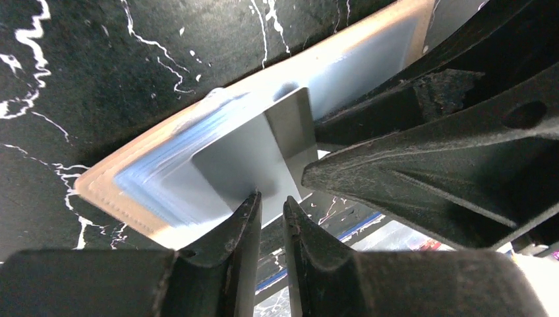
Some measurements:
Camera distance of the spot at pixel (26,16)? (Unit: mm) Roughly is fine. Leave out the unit.
66
What depth would a depth sensor at the camera report for the spot at pixel (354,150)? (Unit: mm) Roughly is fine. Leave out the unit.
112
Answer this for the image: the spot at pixel (318,104) closer to the camera than the spot at pixel (412,182)?
nope
need distance the spot at pixel (88,219) to the spot at pixel (318,104)
(Unit: mm) Roughly is fine. Leave out the unit.
111
Is the spot at pixel (436,88) at less than 70 mm from the camera?
nope
